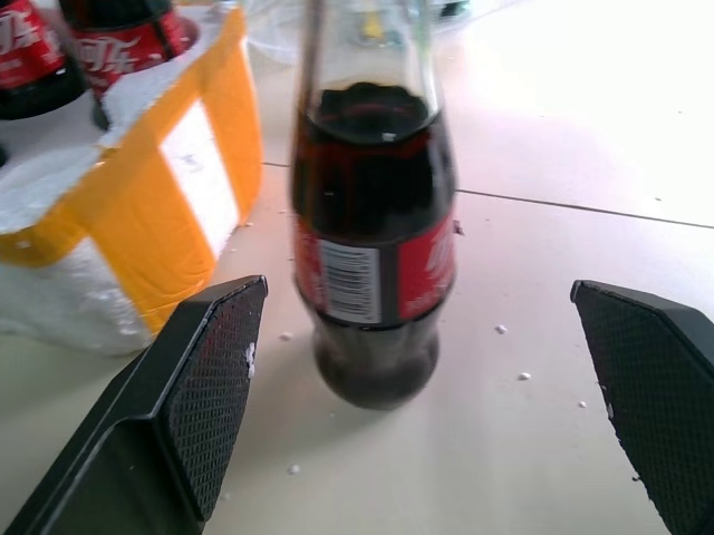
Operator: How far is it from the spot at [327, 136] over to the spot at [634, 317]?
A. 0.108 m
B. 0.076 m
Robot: B
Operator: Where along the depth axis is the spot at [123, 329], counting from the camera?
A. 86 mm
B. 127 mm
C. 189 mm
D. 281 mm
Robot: C
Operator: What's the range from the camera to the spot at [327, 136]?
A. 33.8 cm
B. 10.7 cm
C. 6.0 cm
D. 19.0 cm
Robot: B
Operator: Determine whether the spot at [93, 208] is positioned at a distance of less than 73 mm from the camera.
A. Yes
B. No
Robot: B
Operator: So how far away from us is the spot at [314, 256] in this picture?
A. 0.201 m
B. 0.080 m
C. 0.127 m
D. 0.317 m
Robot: C
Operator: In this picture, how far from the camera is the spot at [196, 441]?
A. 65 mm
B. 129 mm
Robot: A
